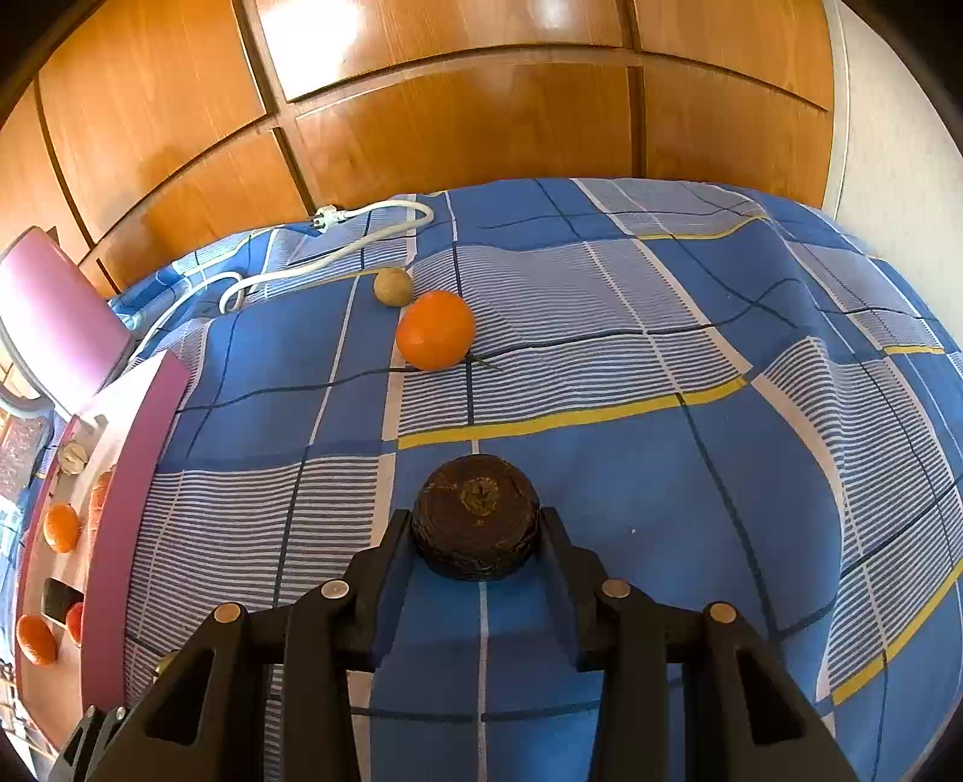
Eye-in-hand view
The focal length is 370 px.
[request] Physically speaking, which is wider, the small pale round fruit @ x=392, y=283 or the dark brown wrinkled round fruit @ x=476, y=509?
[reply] the dark brown wrinkled round fruit
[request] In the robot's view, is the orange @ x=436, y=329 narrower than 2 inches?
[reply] yes
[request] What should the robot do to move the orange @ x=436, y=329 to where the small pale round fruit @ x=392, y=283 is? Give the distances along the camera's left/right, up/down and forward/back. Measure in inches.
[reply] 1 inch left; 2 inches up; 2 inches forward
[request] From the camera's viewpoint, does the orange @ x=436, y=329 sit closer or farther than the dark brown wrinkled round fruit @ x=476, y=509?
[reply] farther
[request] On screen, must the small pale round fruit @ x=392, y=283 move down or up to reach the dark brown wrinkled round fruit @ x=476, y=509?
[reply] down
